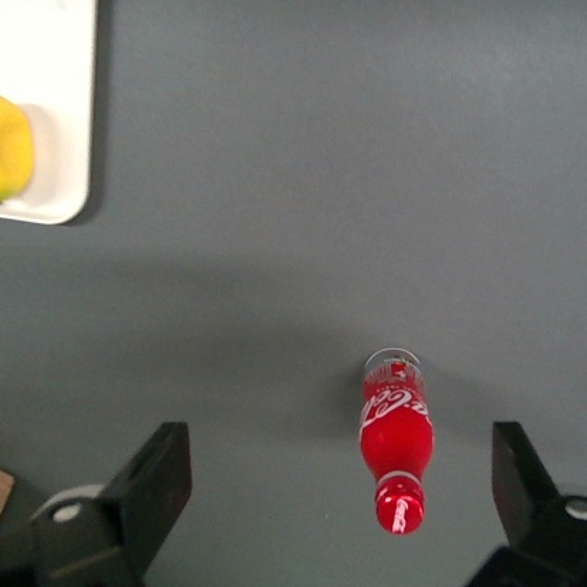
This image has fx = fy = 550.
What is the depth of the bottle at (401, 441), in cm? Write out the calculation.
Actual size ≈ 4.7 cm
Opposite edges: (360, 441), (432, 441)
Size in pixels = 432 − 360 = 72 px
Depth = focal length × actual size / size in pixels = 550 × 4.7 / 72 = 35.9 cm
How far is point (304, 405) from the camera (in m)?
0.48
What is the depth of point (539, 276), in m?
0.46
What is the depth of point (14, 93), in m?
0.43
